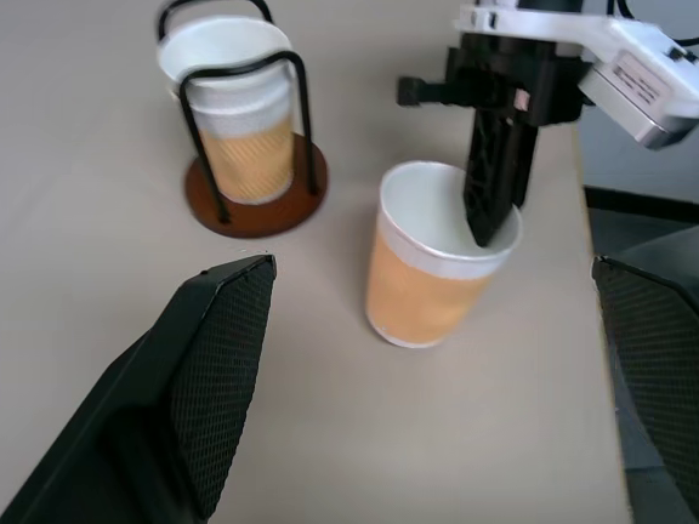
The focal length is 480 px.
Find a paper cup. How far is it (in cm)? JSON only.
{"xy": [428, 272], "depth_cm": 21.4}
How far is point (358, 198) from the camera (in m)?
0.343
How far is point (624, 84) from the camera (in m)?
0.174
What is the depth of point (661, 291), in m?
0.080
